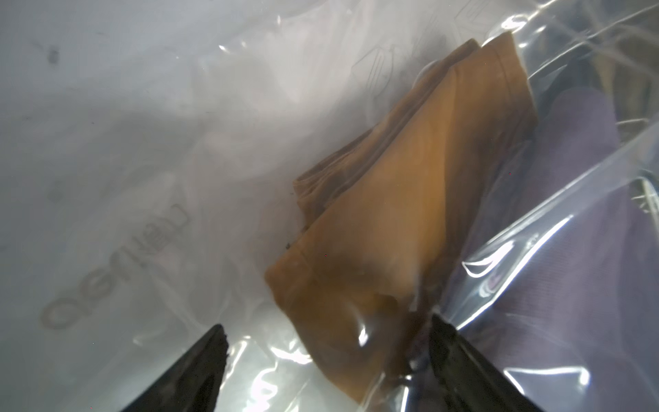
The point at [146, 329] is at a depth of 3.9 inches.
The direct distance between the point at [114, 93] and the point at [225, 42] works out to 2.2 inches.
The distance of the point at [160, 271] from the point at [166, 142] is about 2.2 inches.
